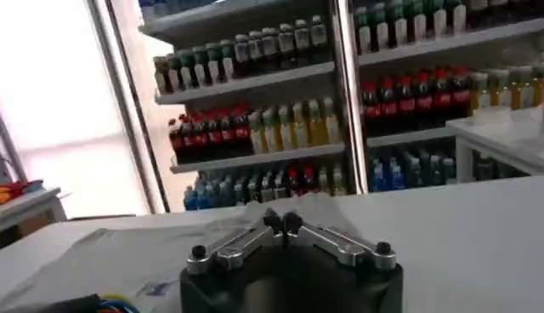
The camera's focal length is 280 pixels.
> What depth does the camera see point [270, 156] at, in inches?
That's 52 in.
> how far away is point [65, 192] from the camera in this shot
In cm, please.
Point [65, 192] sits about 245 cm away.
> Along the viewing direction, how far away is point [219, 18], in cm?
It's roughly 131 cm from the lens.
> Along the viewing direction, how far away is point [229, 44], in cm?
I'd say 132 cm.
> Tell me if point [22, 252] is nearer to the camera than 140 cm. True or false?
true
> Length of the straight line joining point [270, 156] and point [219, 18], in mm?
Roughly 688 mm in a straight line.
